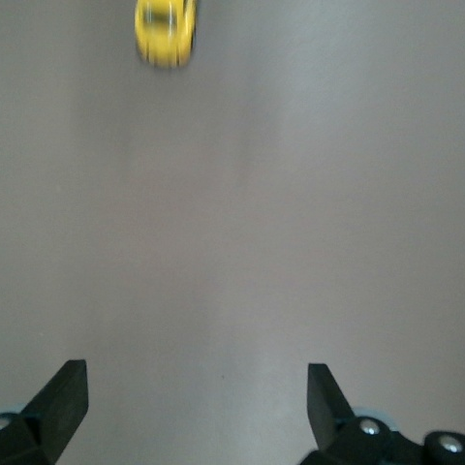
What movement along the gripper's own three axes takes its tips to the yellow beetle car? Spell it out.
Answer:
Left by three centimetres, then up by twenty centimetres, then forward by fourteen centimetres.
